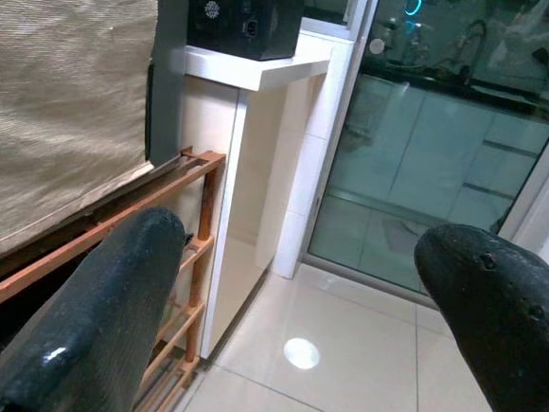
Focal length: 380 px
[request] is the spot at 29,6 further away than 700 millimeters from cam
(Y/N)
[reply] N
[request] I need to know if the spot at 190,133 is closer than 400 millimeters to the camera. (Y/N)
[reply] N
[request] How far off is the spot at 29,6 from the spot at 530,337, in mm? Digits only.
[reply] 346
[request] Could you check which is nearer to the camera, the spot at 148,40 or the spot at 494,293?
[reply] spot at 494,293
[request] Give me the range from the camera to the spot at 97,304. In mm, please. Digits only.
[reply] 61
